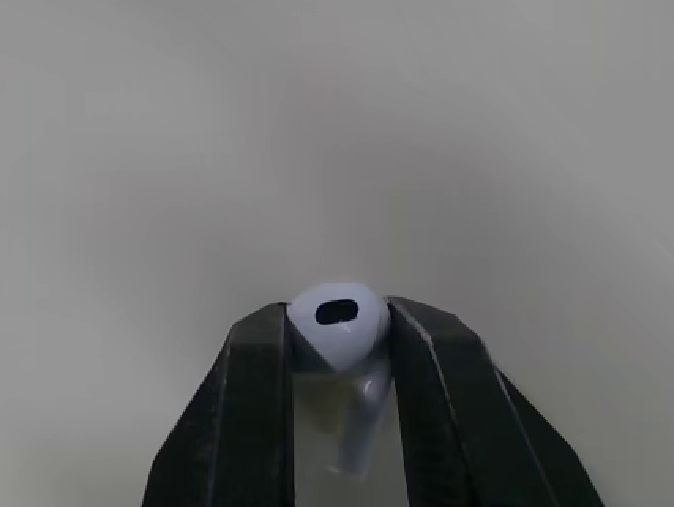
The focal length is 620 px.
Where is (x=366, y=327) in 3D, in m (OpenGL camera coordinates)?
(0.004, -0.011, -0.090)

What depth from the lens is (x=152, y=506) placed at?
6.0 cm

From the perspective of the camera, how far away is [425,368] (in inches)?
3.01

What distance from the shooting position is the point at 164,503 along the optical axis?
6.1 cm

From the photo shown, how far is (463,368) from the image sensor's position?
74mm

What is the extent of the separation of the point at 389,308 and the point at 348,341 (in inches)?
0.40

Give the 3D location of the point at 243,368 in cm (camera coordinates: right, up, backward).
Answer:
(-1.1, -1.4, -7.3)

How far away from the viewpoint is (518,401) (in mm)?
74

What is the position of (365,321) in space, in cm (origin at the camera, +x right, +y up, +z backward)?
(0.4, -1.0, -9.0)

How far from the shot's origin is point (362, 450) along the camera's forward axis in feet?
0.336

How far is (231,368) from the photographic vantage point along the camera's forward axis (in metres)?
0.073

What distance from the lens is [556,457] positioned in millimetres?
67

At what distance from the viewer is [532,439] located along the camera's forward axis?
6.8cm
